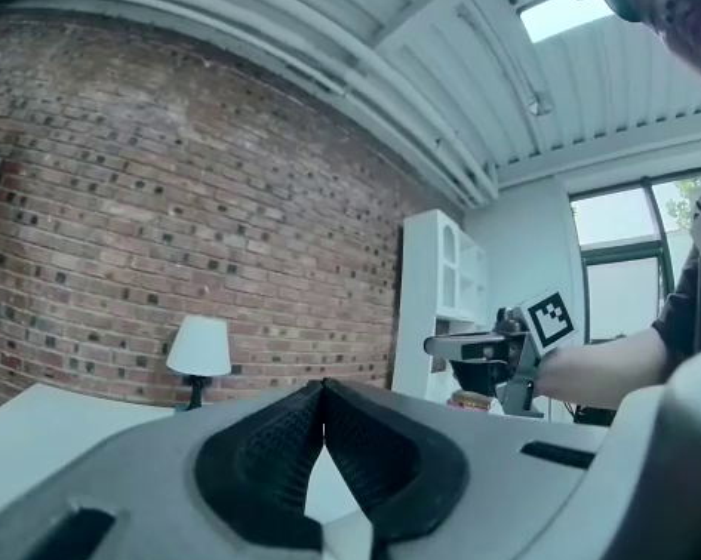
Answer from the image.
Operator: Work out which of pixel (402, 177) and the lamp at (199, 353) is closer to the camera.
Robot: the lamp at (199, 353)
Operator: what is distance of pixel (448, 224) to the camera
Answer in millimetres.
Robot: roughly 1430 millimetres
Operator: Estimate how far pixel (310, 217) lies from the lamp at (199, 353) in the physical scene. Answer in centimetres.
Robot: roughly 81.5 centimetres
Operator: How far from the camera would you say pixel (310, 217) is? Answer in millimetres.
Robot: roughly 1110 millimetres
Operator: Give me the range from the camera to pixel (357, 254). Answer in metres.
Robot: roughly 1.313 metres
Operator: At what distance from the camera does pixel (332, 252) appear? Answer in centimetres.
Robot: roughly 119.4 centimetres
